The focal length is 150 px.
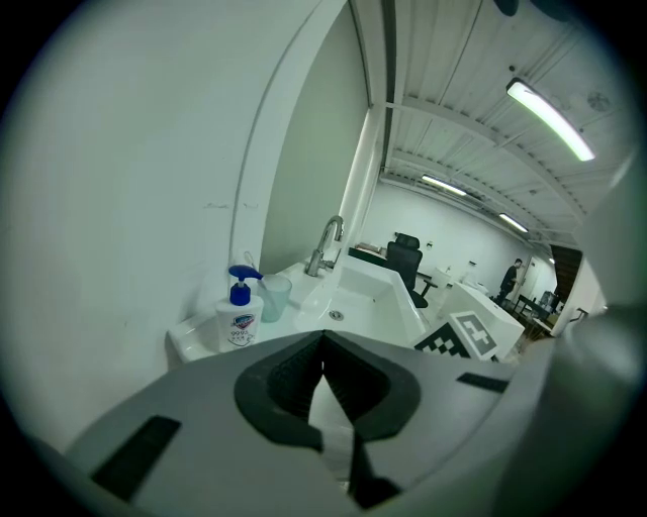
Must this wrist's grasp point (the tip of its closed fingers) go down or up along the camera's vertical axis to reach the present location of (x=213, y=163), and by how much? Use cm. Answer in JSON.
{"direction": "up", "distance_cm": 19.1}

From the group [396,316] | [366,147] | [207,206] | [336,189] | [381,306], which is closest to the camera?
[207,206]

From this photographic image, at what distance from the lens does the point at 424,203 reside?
11.967 ft

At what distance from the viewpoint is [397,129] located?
6.874 feet

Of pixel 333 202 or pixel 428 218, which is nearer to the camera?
pixel 333 202

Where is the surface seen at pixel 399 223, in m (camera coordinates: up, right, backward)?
(0.955, 2.100, -3.919)

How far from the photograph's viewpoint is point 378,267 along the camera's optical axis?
40.19 inches

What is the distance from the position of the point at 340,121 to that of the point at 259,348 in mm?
1347

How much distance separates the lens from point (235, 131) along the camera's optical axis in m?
0.175

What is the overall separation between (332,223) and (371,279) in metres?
0.462

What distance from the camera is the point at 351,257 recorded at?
1.046 m

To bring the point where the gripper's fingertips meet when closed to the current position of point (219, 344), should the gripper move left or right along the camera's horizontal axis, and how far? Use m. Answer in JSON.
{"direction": "left", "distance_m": 0.185}

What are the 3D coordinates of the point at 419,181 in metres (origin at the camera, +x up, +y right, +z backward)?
(2.125, 2.623, -3.555)

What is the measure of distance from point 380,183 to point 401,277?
10.331 ft

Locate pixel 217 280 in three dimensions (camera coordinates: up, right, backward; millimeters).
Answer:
(-42, -200, -253)

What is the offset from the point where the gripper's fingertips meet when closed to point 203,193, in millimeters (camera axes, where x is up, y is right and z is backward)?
(146, -180, -66)

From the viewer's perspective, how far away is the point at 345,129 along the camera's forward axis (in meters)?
1.038

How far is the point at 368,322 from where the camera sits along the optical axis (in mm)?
636

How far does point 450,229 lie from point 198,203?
5.080 metres

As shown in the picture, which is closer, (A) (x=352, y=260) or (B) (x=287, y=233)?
(B) (x=287, y=233)

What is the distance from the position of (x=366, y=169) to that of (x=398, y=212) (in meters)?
2.740

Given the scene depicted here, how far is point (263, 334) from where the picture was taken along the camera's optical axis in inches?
11.48

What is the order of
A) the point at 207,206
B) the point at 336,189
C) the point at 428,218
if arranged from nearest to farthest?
the point at 207,206, the point at 336,189, the point at 428,218

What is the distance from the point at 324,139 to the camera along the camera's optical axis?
801 mm

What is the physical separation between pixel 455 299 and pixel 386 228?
2.475m

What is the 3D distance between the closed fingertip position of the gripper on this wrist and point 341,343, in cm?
2.5

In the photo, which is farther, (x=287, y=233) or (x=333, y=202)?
(x=333, y=202)
